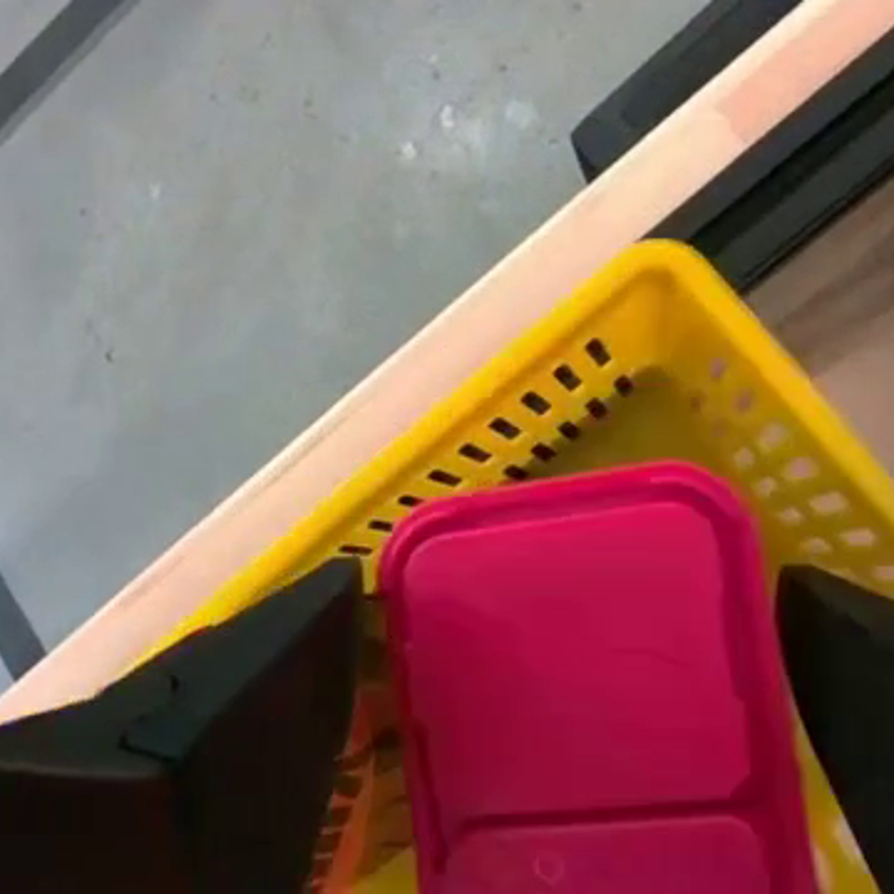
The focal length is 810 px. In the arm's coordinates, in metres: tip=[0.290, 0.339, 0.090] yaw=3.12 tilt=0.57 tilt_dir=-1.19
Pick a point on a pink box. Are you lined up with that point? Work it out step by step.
Pink box: at (587, 646)
Where the gripper would land: (573, 595)
Gap right in the picture: about 0.004 m
Gap up in the picture: about -0.006 m
Picture right, in the arm's axes = (cos(yaw), sin(yaw)) = (cos(3.12), sin(3.12)) = (-1.000, 0.022)
Picture up, in the arm's axes = (-sin(yaw), cos(yaw)) = (-0.022, -1.000)
Move = gap right * picture right + gap up * picture up = 0.004 * (-1.000, 0.022) + (-0.006) * (-0.022, -1.000) = (-0.004, 0.006) m
Target = tip + move = (0.290, 0.339) + (-0.004, 0.006) = (0.286, 0.345) m
Length of the move = sqrt((-0.004)^2 + 0.006^2) = 0.007 m
Lined up (within 0.02 m)? 0.007 < 0.02, so yes
